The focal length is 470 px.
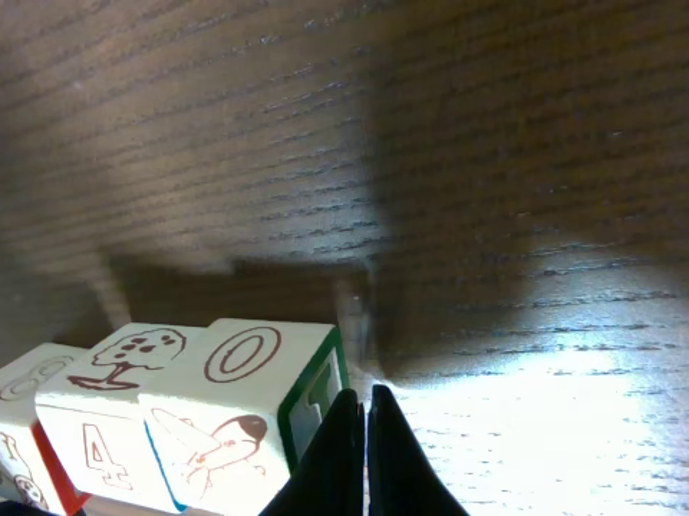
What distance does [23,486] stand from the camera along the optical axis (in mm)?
115

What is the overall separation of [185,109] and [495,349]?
0.260ft

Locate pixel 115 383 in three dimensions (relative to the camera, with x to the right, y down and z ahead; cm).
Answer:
(-4.7, 2.6, 9.7)

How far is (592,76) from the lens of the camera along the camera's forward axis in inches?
2.72

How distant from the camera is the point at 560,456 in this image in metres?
0.097

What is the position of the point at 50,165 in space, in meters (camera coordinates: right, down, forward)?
(-0.071, -0.023, 0.114)

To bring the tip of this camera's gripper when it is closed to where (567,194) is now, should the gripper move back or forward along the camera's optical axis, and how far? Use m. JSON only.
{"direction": "back", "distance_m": 0.018}

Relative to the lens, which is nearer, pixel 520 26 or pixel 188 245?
pixel 520 26

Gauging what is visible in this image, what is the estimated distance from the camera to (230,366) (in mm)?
93

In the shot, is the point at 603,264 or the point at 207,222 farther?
the point at 207,222

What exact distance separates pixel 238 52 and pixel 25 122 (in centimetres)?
6.2

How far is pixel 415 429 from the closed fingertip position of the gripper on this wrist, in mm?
19

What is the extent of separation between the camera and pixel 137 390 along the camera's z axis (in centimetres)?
9.4

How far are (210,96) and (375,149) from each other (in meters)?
0.035

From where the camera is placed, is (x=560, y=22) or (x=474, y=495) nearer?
(x=560, y=22)

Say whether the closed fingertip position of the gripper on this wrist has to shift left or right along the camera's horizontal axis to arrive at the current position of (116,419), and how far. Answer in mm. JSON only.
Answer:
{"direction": "left", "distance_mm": 47}

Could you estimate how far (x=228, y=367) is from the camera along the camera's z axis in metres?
0.092

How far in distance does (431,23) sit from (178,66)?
50 mm

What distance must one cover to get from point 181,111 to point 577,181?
0.252 ft

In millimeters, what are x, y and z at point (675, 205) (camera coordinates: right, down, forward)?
(52, -8, 72)

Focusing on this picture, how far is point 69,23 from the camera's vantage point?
0.318 feet

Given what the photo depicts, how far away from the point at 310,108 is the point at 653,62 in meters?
0.055

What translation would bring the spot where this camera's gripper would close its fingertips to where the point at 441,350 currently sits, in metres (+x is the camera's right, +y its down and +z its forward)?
(0.018, -0.015, 0.002)

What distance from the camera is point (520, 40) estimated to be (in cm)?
7.1

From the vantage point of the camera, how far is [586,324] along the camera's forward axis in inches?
3.31
